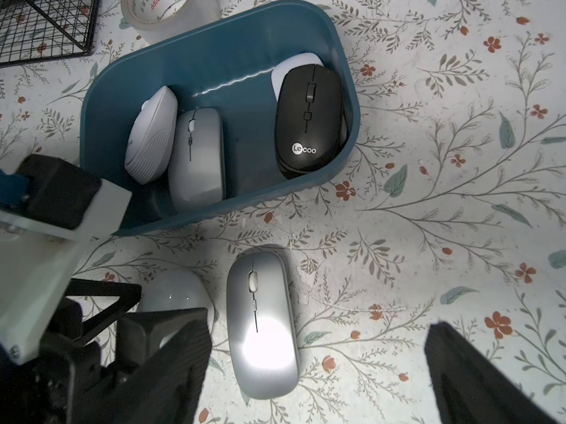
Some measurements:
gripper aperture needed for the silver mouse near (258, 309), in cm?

5.6

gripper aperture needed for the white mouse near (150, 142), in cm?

4.1

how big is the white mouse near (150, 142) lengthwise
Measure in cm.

9.3

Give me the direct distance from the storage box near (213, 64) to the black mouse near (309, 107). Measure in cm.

13.1

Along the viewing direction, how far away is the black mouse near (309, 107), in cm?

22.5

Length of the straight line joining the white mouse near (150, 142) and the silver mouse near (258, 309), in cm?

17.4

